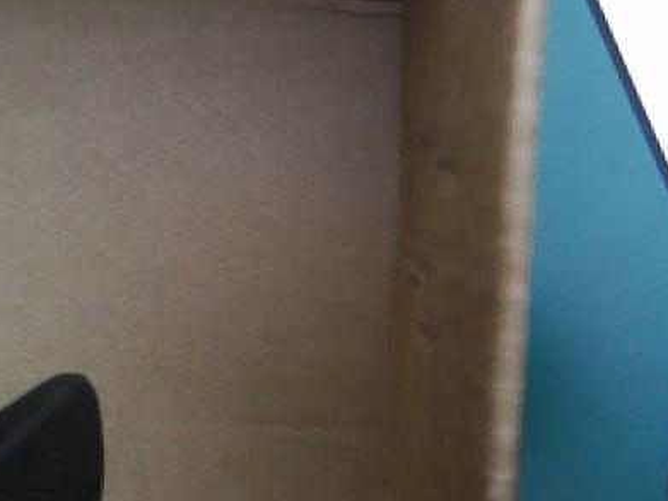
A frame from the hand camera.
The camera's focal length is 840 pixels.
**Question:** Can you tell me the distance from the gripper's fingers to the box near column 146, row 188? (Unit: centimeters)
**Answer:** 9.5

